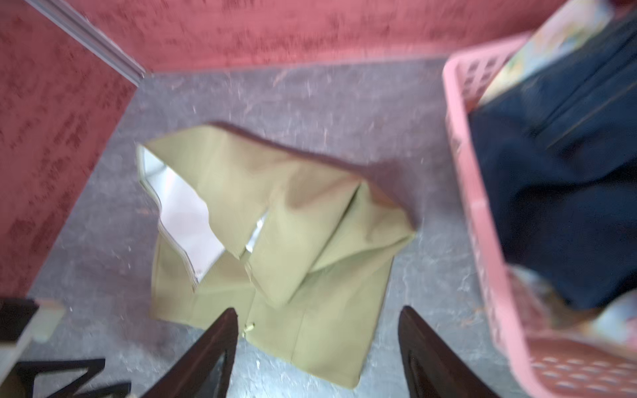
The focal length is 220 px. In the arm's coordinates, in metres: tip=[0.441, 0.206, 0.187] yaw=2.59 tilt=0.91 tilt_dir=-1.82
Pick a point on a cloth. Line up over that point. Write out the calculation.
Cloth: at (304, 289)
Spot straight below the gripper: (370, 306)
Offset right in the picture ≈ -0.079 m
Offset up in the picture ≈ 0.016 m
Picture right, in the arm's axes = (cos(yaw), sin(yaw)) = (cos(2.59), sin(2.59)) = (-0.852, 0.524)
Picture up, in the arm's axes = (-sin(yaw), cos(yaw)) = (-0.524, -0.852)
Move = offset right * picture right + offset up * picture up = -0.079 * (-0.852, 0.524) + 0.016 * (-0.524, -0.852) = (0.059, -0.055) m
New position = tip + move = (0.441, 0.206) + (0.059, -0.055) = (0.500, 0.151) m
Distance to move = sqrt(0.059^2 + (-0.055)^2) = 0.081 m
Lined up already (within 0.02 m)? 0.081 >= 0.02, so no
